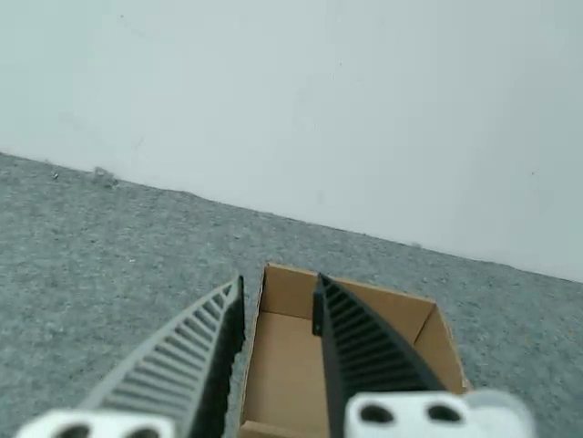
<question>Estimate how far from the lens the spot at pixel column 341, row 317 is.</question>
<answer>11.0 centimetres</answer>
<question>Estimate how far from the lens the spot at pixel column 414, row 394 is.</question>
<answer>8.4 centimetres</answer>
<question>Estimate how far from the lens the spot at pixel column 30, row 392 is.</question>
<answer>30.8 centimetres</answer>
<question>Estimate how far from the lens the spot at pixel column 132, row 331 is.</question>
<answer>36.7 centimetres</answer>
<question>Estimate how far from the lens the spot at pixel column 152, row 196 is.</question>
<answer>54.2 centimetres</answer>
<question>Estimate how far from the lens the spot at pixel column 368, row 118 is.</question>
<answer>50.6 centimetres</answer>
